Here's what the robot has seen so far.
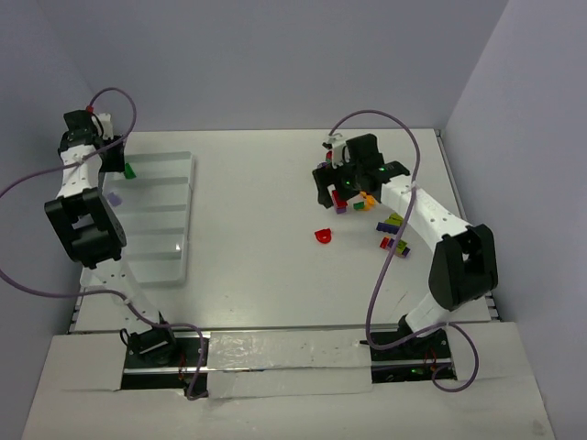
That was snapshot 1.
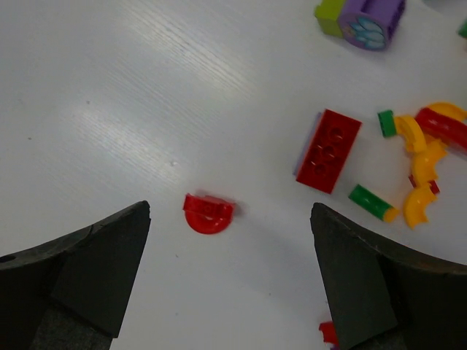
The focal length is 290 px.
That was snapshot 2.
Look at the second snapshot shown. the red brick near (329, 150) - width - 3.1cm
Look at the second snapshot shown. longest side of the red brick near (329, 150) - 6.3cm
